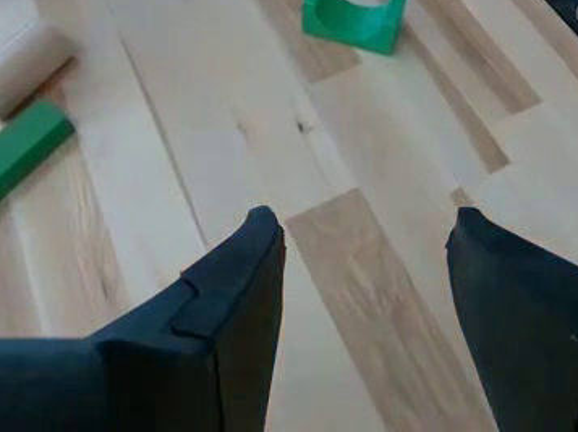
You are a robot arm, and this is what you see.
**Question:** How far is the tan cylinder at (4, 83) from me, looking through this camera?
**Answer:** ~294 millimetres

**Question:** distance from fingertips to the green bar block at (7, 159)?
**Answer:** ~247 millimetres

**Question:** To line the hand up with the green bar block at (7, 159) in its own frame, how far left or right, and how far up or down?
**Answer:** 178 millimetres left, then 48 millimetres down

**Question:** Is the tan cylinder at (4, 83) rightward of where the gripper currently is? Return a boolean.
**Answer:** False

